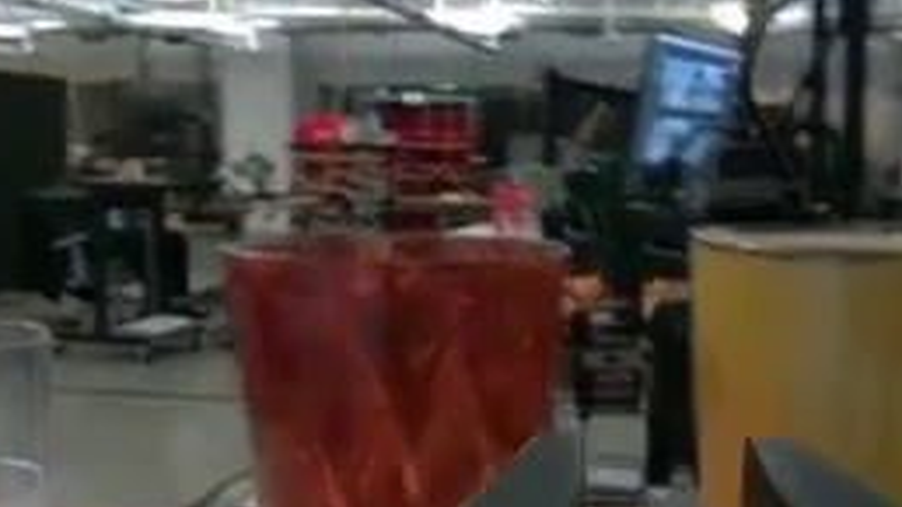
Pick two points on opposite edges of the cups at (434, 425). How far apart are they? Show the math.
True size ≈ 7.5 cm
Edges: (252, 451), (553, 409)
Size in pixels = sqrt((553 - 252)^2 + (451 - 409)^2) = 304 px
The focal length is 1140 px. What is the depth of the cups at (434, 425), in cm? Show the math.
Distance from the camera = focal length * true size / size in pixels = 1140 * 7.5 / 304 = 28.1 cm
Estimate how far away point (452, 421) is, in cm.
27.0
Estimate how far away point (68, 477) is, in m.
3.957
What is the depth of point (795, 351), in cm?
24.8
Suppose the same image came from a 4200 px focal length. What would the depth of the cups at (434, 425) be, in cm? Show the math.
Distance from the camera = focal length * true size / size in pixels = 4200 * 7.5 / 304 = 103.6 cm
